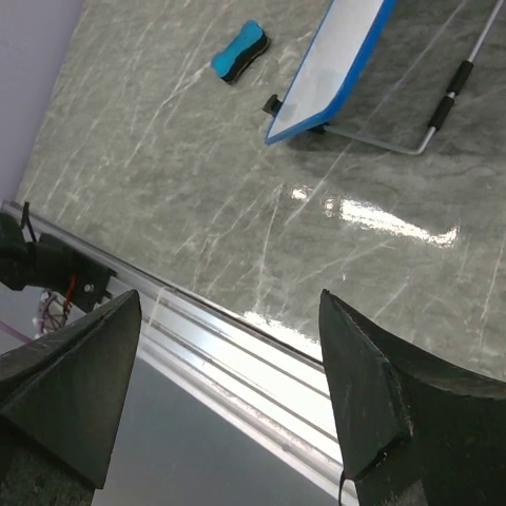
the small blue eraser block width estimate - 34mm
length of the small blue eraser block - 72mm
far object the small blue eraser block vs the black grip at pixel 464,69 - the small blue eraser block
